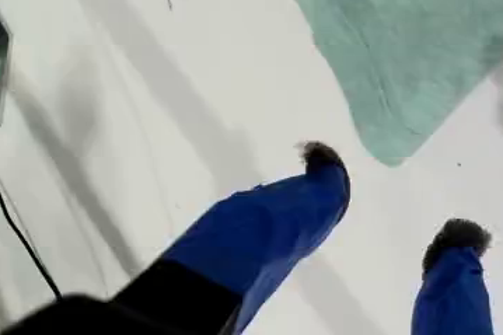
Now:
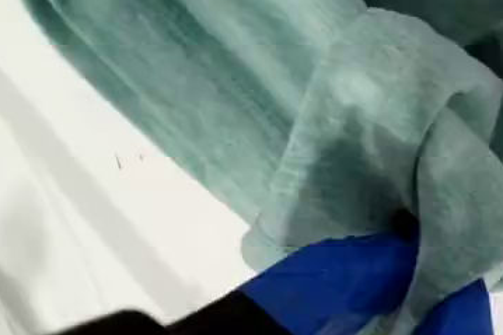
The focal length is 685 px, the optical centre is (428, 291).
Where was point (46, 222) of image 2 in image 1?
[105, 74]
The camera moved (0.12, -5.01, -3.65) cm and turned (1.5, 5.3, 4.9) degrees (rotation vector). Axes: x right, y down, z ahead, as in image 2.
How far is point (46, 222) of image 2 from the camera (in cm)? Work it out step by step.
Match in image 1: (105, 74)
Lens distortion: too large to triangulate
Estimated depth ≈ 38.8 cm
